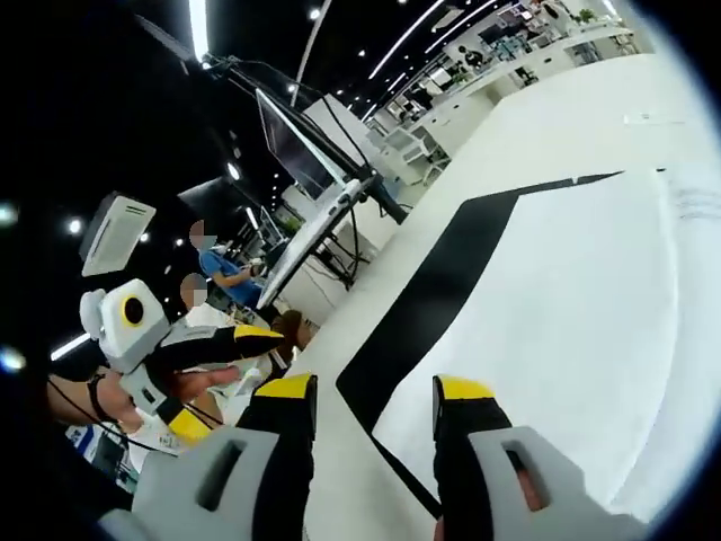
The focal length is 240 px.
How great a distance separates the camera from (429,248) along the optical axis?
1.067ft

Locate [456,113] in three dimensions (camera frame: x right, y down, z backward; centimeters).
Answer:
(87.7, -163.4, -187.3)

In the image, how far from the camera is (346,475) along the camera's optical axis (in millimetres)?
153

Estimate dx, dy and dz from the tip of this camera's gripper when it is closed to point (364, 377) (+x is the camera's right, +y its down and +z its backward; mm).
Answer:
(-10, 46, -113)

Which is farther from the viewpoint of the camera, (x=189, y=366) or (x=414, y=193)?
(x=414, y=193)

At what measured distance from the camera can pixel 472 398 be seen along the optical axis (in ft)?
0.260

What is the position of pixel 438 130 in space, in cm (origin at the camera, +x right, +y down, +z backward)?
(77.0, -162.2, -221.9)

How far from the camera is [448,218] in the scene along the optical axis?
1.126 feet

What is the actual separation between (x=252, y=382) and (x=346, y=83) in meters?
5.605

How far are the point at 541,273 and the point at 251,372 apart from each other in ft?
3.567

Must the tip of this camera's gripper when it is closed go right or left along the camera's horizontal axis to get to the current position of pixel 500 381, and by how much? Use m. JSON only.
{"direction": "right", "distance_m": 0.080}

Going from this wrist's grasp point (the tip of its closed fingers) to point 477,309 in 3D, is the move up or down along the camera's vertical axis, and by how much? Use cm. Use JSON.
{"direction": "up", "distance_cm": 3.3}

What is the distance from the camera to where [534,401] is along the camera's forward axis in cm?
9.7

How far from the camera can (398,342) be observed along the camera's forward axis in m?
0.239

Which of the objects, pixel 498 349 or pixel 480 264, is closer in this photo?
pixel 498 349

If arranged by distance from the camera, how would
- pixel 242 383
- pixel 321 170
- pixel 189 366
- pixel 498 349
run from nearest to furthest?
pixel 498 349
pixel 189 366
pixel 321 170
pixel 242 383

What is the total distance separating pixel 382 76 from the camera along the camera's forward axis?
3988mm

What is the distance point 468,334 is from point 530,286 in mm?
63

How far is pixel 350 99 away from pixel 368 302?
5.643 m

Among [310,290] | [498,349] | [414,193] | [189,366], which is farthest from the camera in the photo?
[414,193]

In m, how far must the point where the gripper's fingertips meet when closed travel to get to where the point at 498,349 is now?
0.089

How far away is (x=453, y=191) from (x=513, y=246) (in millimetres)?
238

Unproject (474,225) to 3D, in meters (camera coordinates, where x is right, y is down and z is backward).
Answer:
(0.131, -0.062, -0.273)

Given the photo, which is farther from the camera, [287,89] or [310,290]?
[287,89]

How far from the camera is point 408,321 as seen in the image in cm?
25.0

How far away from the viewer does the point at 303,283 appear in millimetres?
1608

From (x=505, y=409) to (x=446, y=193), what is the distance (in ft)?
1.288
